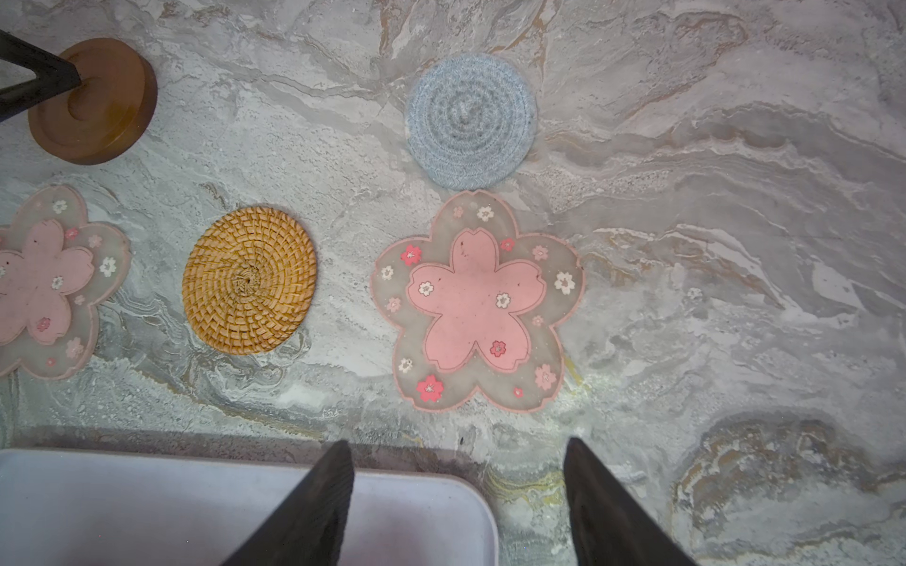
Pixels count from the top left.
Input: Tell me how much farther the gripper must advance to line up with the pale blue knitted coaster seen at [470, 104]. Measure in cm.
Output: 22.5 centimeters
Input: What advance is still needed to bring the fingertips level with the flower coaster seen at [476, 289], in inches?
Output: 5.6 inches
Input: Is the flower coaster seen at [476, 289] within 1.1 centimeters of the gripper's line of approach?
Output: no
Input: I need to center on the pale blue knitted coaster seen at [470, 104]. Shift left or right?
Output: right
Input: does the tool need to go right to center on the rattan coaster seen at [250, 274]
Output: no
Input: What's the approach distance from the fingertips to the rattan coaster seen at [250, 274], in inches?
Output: 6.2 inches
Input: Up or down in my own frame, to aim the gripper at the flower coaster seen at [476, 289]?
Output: down
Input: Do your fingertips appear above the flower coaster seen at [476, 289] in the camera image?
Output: no
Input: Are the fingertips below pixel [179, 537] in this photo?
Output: no
